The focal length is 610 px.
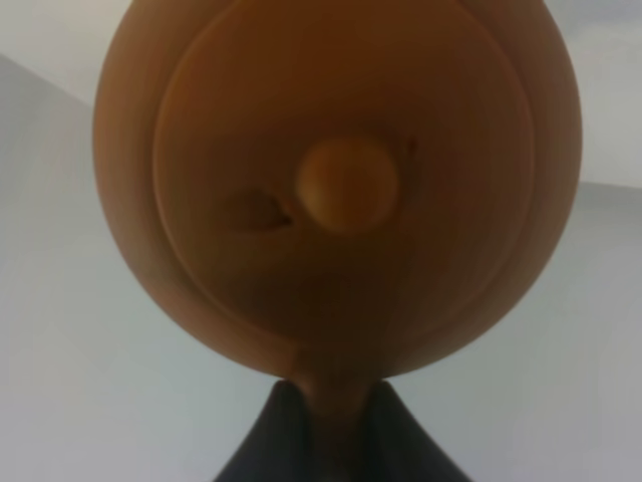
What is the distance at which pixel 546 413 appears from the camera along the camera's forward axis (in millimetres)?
361

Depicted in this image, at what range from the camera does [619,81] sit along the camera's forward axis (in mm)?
250

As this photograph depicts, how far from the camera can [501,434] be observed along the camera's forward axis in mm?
364

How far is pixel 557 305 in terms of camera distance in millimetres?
366

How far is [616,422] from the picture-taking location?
1.151 ft

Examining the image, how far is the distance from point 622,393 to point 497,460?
0.081m

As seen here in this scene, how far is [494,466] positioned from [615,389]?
0.083 metres

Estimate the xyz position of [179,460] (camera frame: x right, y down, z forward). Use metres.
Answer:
(-0.101, 0.159, 0.442)

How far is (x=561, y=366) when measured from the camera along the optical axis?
365 mm

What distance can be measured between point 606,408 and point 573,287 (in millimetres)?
70

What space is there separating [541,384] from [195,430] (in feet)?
0.781

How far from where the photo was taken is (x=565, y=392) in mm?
362

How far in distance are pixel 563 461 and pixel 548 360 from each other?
0.056m

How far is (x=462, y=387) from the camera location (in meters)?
0.376

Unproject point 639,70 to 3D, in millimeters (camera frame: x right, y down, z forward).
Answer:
(123, -65, 238)

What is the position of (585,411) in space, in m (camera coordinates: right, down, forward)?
(0.154, 0.100, 0.357)

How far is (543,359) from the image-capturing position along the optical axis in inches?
14.52

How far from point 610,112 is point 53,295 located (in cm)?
37.8
